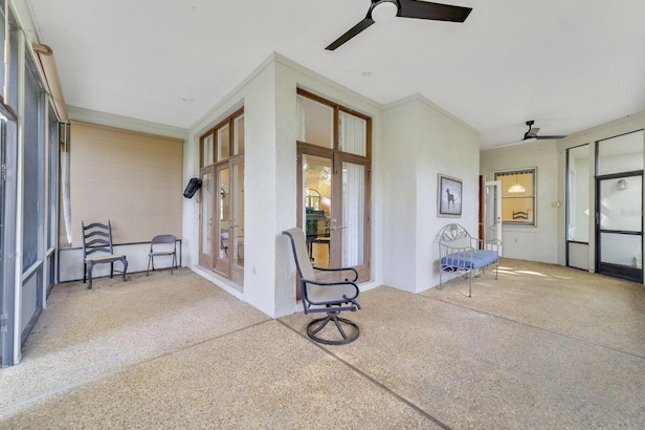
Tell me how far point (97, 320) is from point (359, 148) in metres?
4.03

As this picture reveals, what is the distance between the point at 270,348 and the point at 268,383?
49 centimetres

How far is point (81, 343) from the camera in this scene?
249cm

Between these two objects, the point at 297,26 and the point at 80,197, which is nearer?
the point at 297,26

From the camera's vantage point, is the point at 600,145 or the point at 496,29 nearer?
the point at 496,29

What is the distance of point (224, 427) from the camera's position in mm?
1543

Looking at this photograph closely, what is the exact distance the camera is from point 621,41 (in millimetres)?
2733

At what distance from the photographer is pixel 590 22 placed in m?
2.47

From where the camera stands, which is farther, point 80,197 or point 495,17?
point 80,197

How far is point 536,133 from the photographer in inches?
213

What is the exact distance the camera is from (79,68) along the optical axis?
131 inches

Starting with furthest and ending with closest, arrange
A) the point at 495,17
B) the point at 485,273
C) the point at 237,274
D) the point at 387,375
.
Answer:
the point at 485,273, the point at 237,274, the point at 495,17, the point at 387,375

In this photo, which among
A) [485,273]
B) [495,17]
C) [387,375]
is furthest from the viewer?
[485,273]

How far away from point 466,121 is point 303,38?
3.76 m

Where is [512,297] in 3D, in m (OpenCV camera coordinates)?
(2.75, 1.19, 3.88)

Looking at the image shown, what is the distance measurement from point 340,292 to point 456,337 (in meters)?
1.23

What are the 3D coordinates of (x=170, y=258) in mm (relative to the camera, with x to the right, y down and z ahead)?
(-3186, 908, 5597)

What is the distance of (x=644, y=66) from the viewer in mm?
3200

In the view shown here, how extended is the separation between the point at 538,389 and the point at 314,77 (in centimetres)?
374

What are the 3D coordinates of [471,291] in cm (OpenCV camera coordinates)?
(231, 118, 415)

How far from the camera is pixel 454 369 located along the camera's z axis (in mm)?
2113

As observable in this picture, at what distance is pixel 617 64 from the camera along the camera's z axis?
3.15m

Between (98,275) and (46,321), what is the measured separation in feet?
7.05
